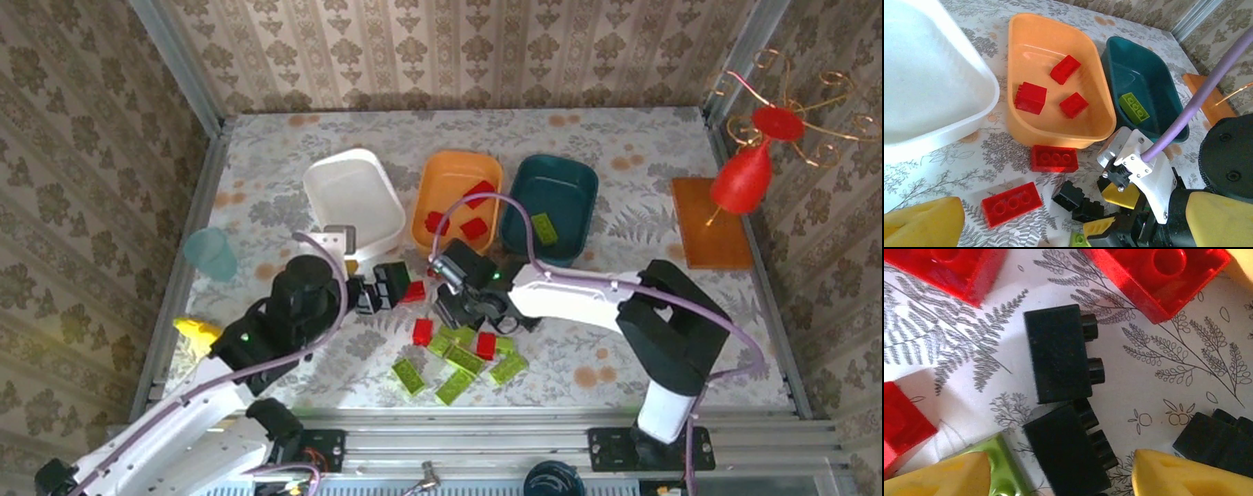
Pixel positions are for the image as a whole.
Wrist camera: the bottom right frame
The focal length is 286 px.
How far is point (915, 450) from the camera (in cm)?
12.0
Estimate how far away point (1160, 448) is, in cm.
12.5
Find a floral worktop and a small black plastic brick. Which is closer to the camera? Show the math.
Floral worktop: at (1230, 370), depth ≈ 12.4 cm
Small black plastic brick: at (1070, 452), depth ≈ 9.5 cm
Depths: 9.5 < 12.4
Closer: small black plastic brick
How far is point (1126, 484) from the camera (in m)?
0.125
